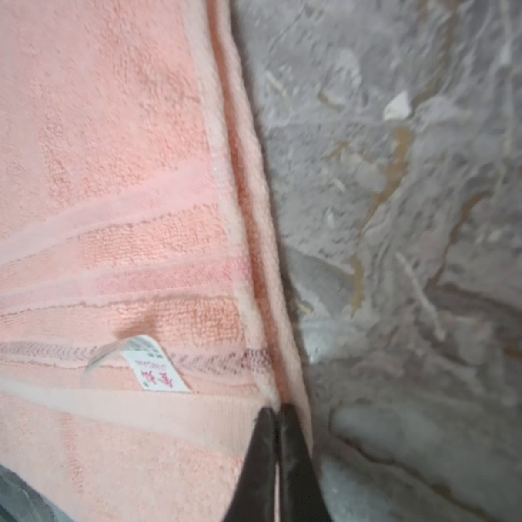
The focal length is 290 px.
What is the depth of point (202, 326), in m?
0.102
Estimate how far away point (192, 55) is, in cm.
8.9
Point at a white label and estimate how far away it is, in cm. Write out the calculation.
Pixel: (157, 374)
Edge pixels: (131, 337), (168, 391)
Size in the image = √((168 - 131)² + (391 - 337)²) = 65 px
Real size ≈ 2.5 cm
Distance = focal length × real size / size in the image = 290 × 2.5 / 65 = 11.2 cm
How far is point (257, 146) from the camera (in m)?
0.088
